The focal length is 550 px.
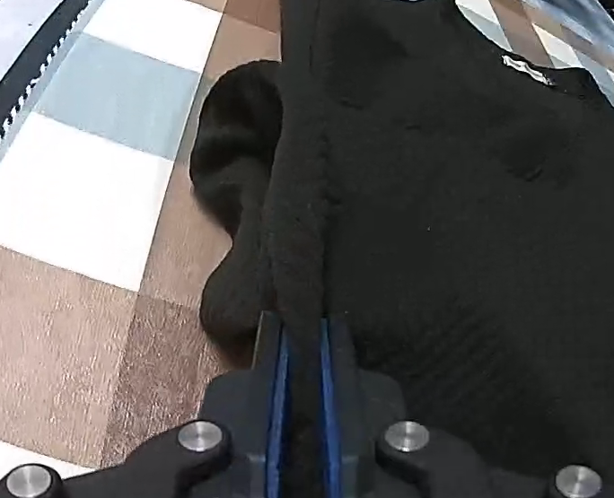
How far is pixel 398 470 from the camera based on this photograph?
0.076 m

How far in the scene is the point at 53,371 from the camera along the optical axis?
7.21 inches

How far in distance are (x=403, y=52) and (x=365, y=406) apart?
332 millimetres

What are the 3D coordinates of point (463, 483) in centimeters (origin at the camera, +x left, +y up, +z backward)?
(-2.2, -3.3, -7.1)

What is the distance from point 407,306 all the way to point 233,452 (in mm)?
115

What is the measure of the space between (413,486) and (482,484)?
0.033 ft

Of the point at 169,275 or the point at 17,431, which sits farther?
the point at 169,275

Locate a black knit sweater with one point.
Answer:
(500, 179)

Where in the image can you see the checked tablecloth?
[105, 125]

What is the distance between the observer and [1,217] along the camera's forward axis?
206 mm

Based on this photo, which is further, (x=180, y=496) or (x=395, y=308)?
(x=395, y=308)

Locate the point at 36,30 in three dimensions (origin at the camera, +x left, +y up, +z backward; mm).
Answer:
(605, 472, -1050)

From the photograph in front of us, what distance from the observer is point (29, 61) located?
93.7 cm

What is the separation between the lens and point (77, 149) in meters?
0.243

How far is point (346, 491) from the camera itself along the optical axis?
0.073 metres

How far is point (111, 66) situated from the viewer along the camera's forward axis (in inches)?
11.19

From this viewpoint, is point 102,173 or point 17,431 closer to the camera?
point 17,431

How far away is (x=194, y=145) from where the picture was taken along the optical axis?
0.908 feet

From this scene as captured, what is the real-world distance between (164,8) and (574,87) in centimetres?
42.8
